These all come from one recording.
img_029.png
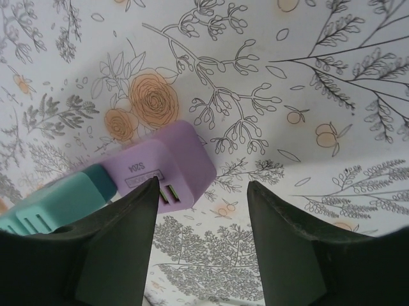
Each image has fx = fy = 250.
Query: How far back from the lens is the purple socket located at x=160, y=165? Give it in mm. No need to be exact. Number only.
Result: 147
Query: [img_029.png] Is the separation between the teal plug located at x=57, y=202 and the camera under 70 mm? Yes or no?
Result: no
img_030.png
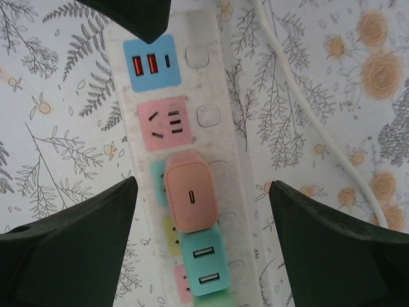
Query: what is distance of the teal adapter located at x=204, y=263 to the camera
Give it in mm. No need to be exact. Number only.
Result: 148
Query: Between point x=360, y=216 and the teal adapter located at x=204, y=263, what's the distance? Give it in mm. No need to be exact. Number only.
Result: 184
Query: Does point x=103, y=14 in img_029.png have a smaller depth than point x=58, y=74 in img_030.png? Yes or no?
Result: yes
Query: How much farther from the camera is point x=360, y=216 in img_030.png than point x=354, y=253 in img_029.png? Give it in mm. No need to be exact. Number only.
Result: 201
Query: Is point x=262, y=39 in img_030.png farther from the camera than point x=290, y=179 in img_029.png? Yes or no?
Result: yes
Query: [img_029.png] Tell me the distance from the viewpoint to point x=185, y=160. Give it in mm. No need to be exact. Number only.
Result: 149
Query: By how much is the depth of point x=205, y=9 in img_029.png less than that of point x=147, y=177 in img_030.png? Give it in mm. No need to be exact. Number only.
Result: 55
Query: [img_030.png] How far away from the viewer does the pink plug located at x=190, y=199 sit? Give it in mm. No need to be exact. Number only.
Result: 145
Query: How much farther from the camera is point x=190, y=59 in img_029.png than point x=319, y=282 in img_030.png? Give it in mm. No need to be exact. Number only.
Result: 57
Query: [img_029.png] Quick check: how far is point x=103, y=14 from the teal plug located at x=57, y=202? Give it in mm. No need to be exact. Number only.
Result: 116
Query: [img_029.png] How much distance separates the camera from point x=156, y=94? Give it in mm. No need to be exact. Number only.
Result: 163
